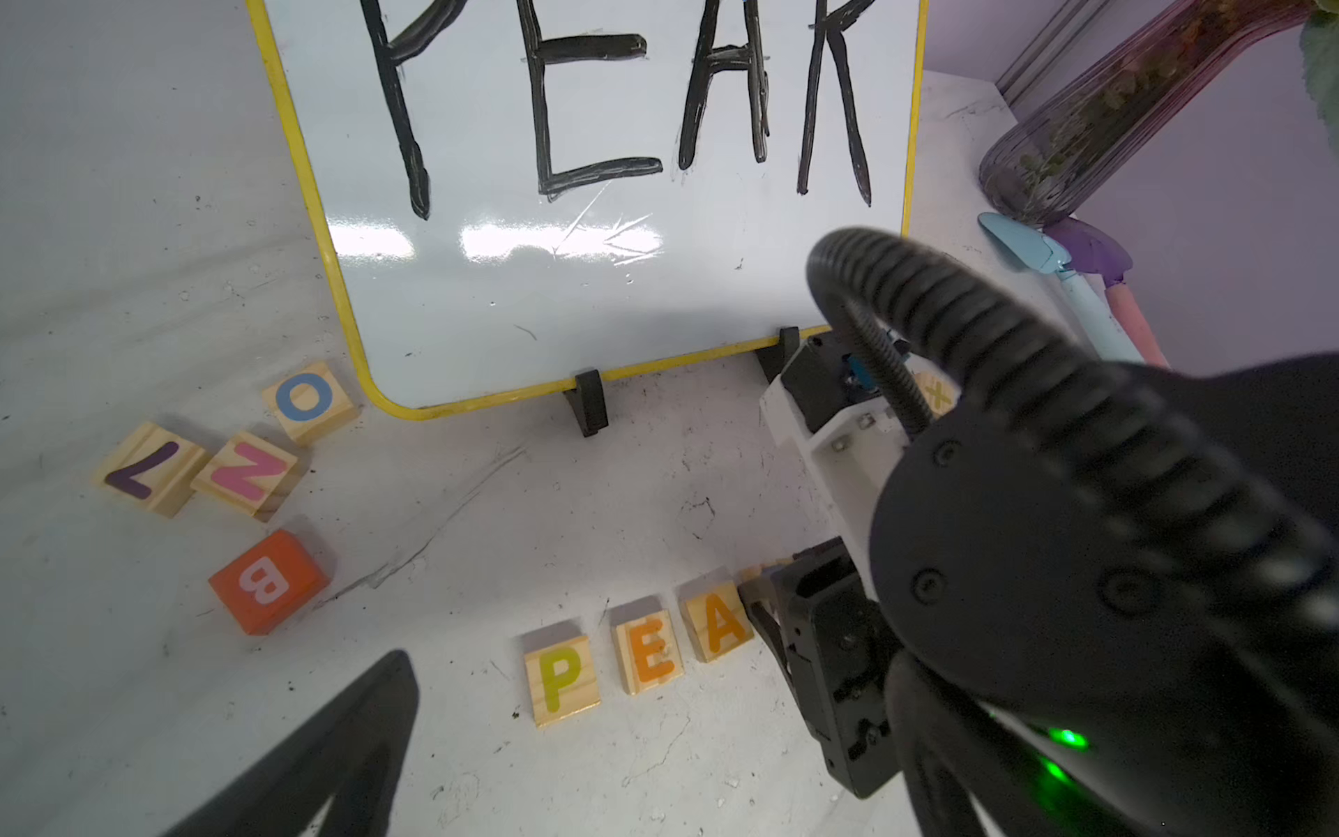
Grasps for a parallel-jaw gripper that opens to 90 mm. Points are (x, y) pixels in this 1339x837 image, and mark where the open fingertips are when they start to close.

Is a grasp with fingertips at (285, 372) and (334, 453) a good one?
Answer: Yes

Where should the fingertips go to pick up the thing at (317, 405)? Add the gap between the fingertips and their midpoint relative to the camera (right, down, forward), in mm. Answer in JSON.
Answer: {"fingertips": [[274, 363], [347, 460]], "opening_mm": 64, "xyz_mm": [-178, -1, 240]}

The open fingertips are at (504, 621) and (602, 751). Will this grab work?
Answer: Yes

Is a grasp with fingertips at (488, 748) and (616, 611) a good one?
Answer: No

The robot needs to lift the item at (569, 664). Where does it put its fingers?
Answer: [[541, 628], [574, 731]]

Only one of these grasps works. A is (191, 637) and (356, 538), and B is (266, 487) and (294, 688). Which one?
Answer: A

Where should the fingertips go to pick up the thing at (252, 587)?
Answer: [[158, 593], [386, 572]]

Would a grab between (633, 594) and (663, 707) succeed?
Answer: Yes

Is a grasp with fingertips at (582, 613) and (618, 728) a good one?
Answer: No

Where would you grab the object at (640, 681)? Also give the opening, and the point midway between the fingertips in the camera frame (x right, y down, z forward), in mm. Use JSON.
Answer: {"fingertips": [[638, 587], [649, 721]], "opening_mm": 59, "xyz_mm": [-8, 115, 242]}

